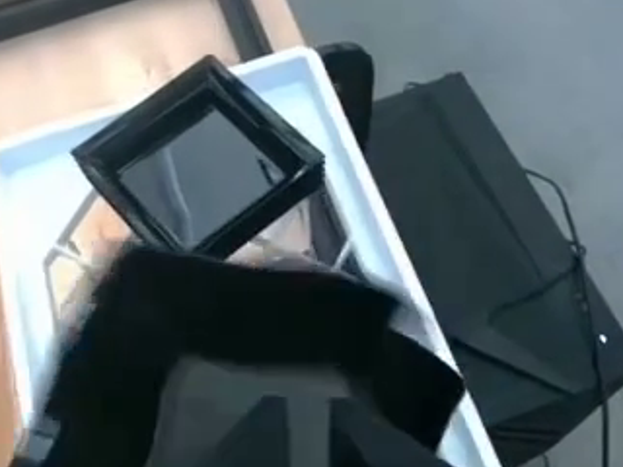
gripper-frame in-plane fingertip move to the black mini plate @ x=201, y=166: Left 3 cm, up 3 cm
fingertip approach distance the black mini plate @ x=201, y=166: 13 cm
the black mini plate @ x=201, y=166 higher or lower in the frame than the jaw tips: Higher
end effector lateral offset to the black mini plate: Left 3 cm
